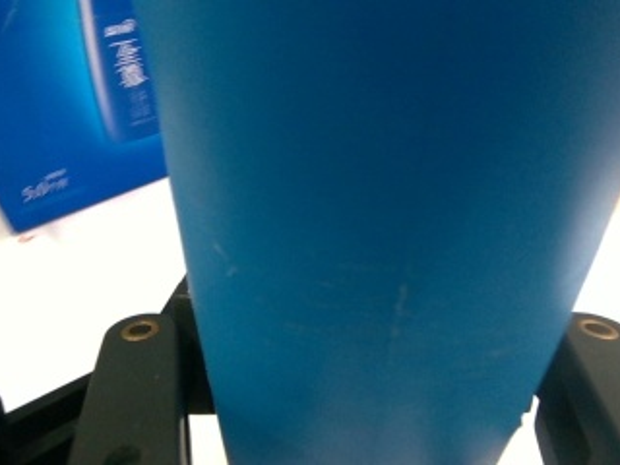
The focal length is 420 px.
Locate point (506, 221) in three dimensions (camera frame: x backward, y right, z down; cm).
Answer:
(-4.4, 2.1, -0.1)

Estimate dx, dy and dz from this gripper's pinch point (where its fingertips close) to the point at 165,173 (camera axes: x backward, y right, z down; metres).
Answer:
(-0.277, -0.142, -0.061)

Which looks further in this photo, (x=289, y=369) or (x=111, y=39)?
(x=111, y=39)

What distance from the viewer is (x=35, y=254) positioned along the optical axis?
12.19 inches

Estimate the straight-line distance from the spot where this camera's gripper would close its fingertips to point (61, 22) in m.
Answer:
0.286

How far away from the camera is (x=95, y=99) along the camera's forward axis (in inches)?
12.58

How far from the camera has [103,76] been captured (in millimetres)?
315

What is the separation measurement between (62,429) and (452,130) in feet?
0.235

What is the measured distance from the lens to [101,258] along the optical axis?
304 millimetres

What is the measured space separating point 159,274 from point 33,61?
0.168 meters

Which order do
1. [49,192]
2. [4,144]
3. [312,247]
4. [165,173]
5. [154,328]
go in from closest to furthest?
[312,247] < [154,328] < [4,144] < [49,192] < [165,173]

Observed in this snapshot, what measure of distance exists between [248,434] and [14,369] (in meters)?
0.228

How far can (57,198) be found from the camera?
0.336 m

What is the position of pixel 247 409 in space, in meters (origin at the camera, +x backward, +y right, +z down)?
(-0.068, -0.010, 0.029)

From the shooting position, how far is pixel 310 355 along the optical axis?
56mm

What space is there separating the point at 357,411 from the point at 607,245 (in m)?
0.320

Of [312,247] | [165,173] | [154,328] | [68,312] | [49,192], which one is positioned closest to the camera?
[312,247]

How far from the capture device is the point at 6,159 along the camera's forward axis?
0.299 metres

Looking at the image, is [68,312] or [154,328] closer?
[154,328]

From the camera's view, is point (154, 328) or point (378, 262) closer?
point (378, 262)

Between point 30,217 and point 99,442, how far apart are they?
34.0 cm

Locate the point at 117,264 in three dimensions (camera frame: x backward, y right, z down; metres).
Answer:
(-0.299, -0.138, 0.023)

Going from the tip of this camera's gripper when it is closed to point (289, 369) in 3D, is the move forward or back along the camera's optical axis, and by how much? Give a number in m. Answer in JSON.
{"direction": "back", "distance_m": 0.054}

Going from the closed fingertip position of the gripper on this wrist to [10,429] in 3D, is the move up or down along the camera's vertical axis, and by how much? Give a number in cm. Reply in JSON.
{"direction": "down", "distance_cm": 2.3}

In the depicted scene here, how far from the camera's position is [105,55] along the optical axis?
0.309 meters

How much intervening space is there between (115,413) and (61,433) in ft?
0.055

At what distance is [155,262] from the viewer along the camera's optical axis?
30.1cm
